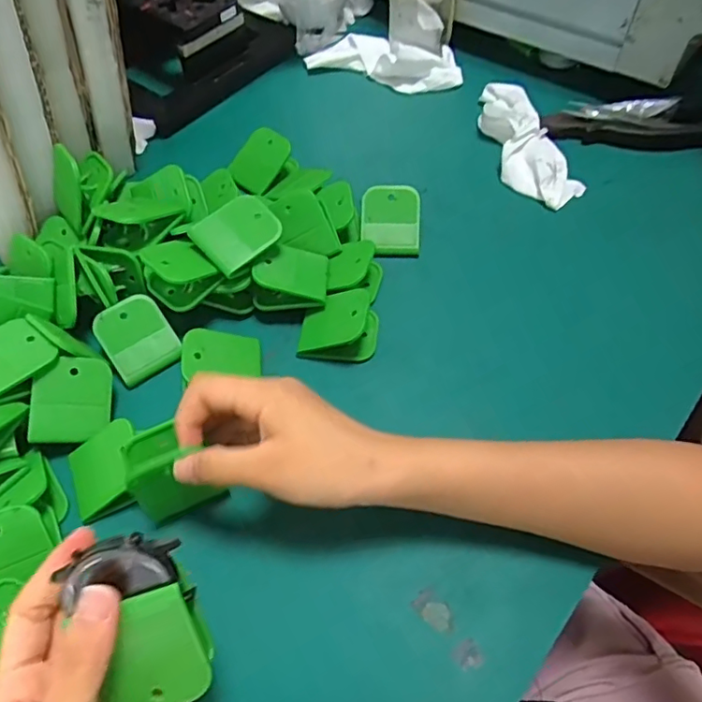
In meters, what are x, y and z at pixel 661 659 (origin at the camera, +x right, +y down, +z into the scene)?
(0.253, 0.252, 0.455)

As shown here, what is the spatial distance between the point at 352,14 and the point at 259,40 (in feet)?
0.40

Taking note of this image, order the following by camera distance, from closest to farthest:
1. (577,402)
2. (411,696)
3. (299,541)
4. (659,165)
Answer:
(411,696) < (299,541) < (659,165) < (577,402)

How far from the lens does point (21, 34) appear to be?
1.200 ft

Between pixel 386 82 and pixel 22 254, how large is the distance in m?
0.38

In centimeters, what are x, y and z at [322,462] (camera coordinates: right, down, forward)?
(-1.4, 5.6, 27.9)

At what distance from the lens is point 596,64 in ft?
1.74

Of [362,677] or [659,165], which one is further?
[659,165]

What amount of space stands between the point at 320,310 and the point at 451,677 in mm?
246

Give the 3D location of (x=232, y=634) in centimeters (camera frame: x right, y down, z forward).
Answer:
(-6.6, 15.8, 30.7)

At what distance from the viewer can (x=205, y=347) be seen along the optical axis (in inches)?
14.97

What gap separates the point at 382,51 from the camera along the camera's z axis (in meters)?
0.58

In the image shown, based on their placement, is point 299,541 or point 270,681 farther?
point 299,541

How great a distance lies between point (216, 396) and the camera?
295mm

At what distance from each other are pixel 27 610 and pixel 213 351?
0.622 feet

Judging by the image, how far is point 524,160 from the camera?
19.15 inches

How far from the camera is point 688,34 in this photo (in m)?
0.47

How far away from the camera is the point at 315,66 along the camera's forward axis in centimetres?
59.7

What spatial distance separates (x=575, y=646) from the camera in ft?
1.50

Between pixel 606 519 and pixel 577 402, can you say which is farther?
pixel 577 402

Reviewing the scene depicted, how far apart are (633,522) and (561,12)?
1.535 ft

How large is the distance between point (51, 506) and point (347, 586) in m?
0.19

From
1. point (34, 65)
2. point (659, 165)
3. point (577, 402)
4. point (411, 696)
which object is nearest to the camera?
point (411, 696)
